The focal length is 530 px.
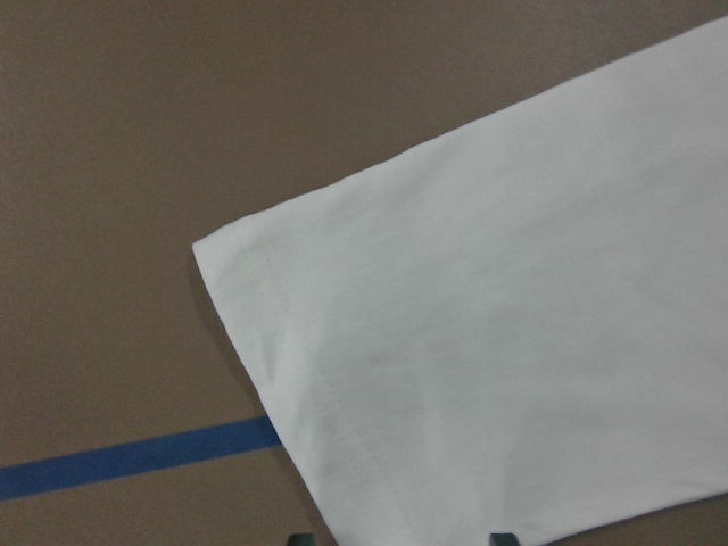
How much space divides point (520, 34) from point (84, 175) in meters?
0.164

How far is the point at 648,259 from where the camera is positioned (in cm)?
18.1

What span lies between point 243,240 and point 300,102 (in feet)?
0.177

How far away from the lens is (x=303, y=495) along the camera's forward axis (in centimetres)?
16.7

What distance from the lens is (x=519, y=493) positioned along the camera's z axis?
0.550 feet

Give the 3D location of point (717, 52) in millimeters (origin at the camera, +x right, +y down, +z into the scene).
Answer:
(131, -83, 196)

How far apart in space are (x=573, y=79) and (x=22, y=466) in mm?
229

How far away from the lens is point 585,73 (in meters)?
0.193

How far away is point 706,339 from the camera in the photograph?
0.580ft

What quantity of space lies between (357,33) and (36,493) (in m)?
0.189

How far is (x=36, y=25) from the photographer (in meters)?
0.192

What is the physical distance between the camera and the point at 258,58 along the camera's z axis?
0.191m

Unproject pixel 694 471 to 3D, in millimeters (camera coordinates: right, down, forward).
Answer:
(106, 63, 170)

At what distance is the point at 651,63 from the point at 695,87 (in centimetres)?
1.8

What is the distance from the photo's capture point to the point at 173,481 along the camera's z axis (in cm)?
16.7

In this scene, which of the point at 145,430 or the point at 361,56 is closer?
the point at 145,430

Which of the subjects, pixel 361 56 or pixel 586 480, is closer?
pixel 586 480

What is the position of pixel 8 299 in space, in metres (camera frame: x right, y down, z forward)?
(-0.119, 0.008, 0.176)

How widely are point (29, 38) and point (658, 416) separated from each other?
0.256m

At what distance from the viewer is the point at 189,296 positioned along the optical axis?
0.177 m
